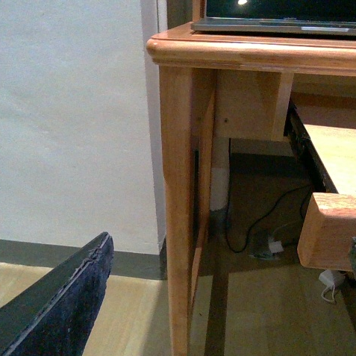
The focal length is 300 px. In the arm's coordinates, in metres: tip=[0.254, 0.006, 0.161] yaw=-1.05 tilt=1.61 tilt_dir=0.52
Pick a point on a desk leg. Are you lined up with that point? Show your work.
Desk leg: at (178, 224)
Going straight down, the gripper lands at: (222, 331)
Error right in the image ≈ -0.038 m
Error up in the image ≈ 0.275 m
Image right, in the arm's axes = (cos(yaw), sin(yaw)) = (cos(-1.05), sin(-1.05)) = (0.498, -0.867)
Image up, in the arm's axes = (-sin(yaw), cos(yaw)) = (0.867, 0.498)
Move = error right × image right + error up × image up = -0.038 × (0.498, -0.867) + 0.275 × (0.867, 0.498) = (0.220, 0.170) m
Target = tip + move = (0.254, 0.006) + (0.220, 0.170) = (0.474, 0.176) m
Length of the move = √(0.220² + 0.170²) = 0.278 m
Lined up (within 0.02 m)? 0.278 ≥ 0.02, so no
